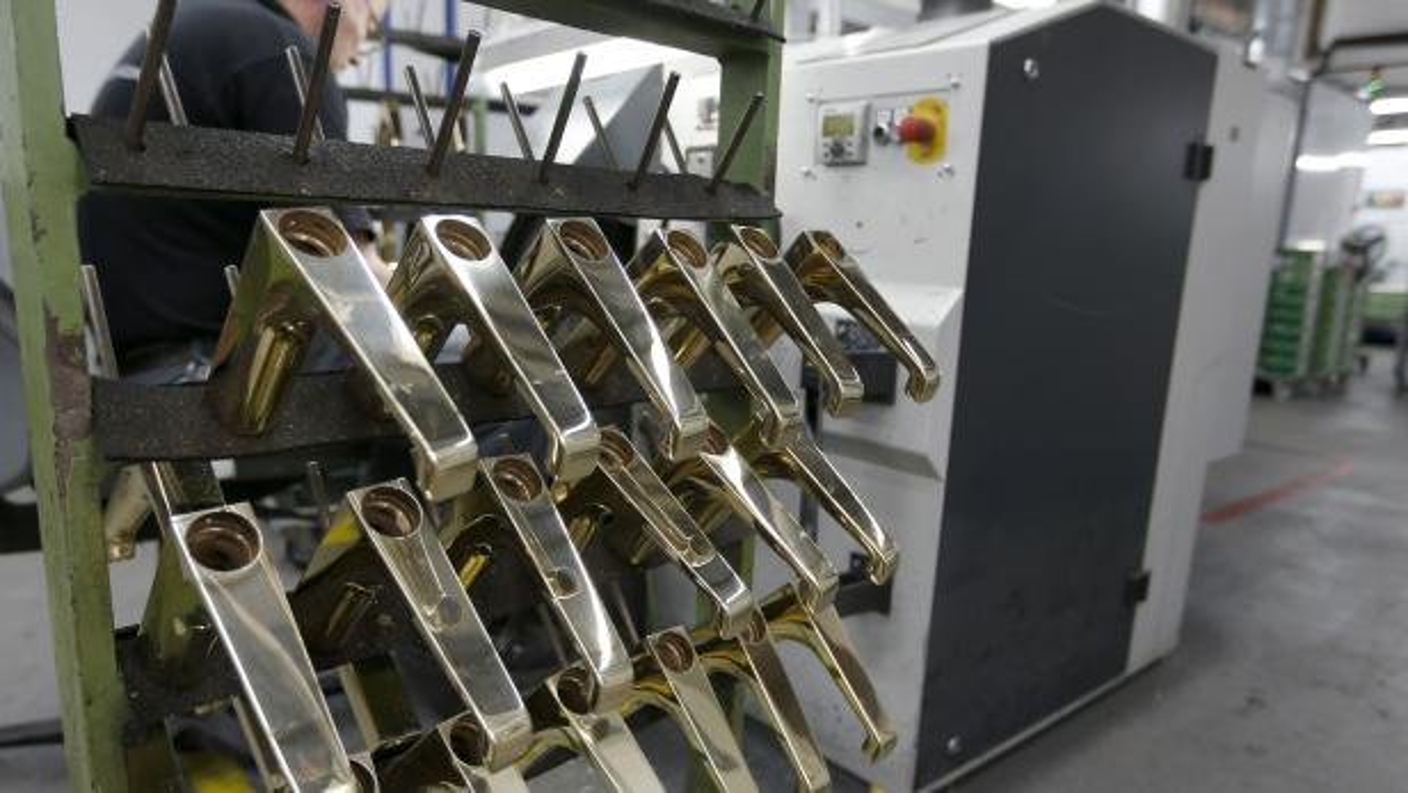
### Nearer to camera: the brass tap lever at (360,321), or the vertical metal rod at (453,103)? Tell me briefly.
Looks like the brass tap lever.

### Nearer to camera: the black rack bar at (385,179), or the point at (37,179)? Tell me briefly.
Looks like the point at (37,179).

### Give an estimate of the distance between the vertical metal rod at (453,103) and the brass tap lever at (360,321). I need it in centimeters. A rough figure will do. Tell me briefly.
20 centimeters or so.

